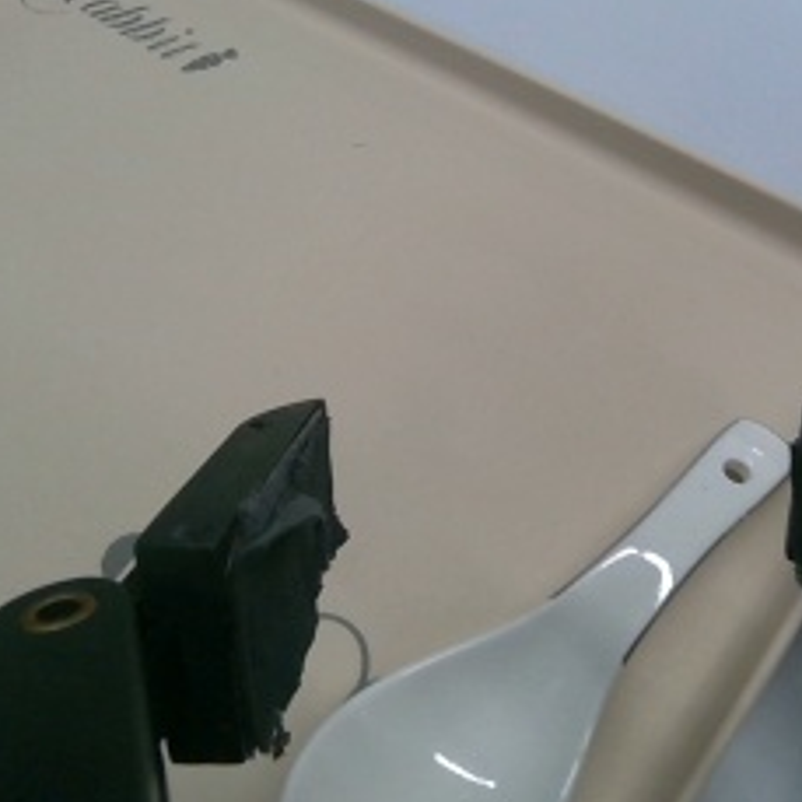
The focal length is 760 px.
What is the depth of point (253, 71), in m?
0.264
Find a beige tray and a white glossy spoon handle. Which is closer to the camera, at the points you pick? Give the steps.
Beige tray: pixel (106, 246), depth ≈ 22.4 cm
White glossy spoon handle: pixel (611, 600), depth ≈ 15.4 cm
Comparison: 15.4 < 22.4
Answer: white glossy spoon handle
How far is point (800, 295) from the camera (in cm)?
20.8
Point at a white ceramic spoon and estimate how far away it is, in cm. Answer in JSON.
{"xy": [446, 751], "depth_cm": 13.8}
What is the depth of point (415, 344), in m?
0.203
